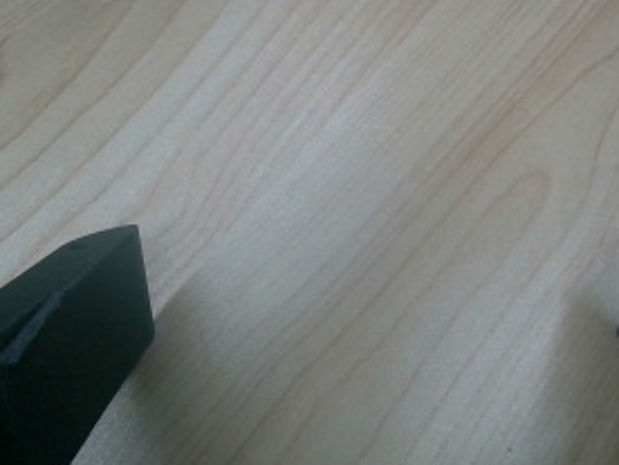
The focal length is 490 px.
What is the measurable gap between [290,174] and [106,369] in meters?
0.08

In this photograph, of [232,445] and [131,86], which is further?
[131,86]

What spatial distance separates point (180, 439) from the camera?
0.12m

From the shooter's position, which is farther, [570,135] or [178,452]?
[570,135]

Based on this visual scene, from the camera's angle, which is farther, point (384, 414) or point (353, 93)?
point (353, 93)

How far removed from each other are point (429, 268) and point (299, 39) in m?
0.09

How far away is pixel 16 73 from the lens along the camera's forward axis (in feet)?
0.55

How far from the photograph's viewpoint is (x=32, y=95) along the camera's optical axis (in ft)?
0.54

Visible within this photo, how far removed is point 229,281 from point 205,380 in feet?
0.09

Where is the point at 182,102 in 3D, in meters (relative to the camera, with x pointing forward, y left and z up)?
(0.158, 0.040, 0.041)

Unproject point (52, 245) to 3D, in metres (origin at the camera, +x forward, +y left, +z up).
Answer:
(0.143, 0.072, -0.004)

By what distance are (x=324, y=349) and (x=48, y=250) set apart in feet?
0.27

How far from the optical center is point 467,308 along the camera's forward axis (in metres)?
0.13

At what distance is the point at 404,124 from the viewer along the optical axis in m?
0.15

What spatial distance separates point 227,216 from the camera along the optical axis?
14.3cm

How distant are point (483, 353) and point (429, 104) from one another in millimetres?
78

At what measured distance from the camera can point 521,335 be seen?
12.6cm

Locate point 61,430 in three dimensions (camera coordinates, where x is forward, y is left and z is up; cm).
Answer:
(7.1, 3.5, -2.8)

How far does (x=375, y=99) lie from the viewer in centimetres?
15.5

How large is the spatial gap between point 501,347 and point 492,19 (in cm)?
11.2

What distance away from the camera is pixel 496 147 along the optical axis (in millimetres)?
146
